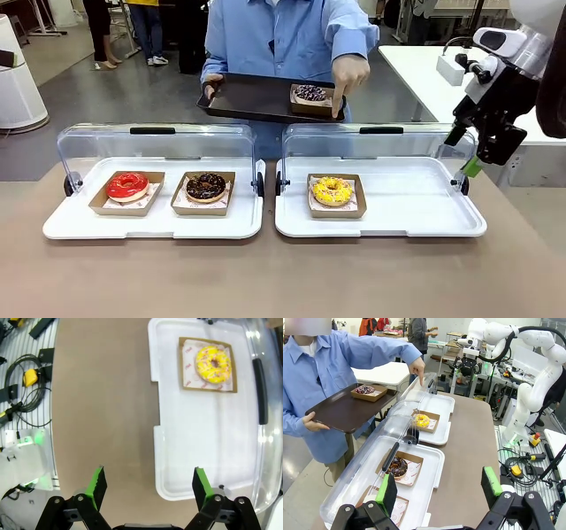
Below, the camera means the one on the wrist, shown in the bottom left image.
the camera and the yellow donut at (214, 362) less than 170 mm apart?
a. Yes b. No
b
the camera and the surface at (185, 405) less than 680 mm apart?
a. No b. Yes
b
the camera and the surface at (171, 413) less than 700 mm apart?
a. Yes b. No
a
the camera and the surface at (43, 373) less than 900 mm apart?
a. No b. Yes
b
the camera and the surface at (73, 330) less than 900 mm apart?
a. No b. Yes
b
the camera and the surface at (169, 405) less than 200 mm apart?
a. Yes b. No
b
